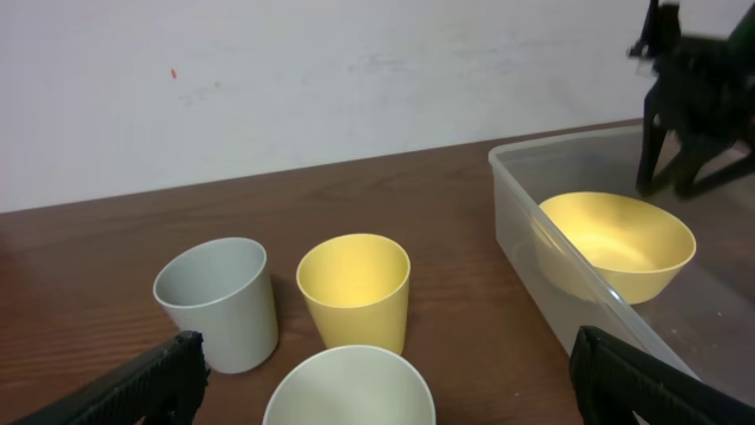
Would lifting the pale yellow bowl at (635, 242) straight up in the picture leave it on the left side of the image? No.
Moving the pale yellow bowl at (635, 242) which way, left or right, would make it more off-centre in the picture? Right.
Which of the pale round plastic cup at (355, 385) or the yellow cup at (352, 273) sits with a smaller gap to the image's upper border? The yellow cup.
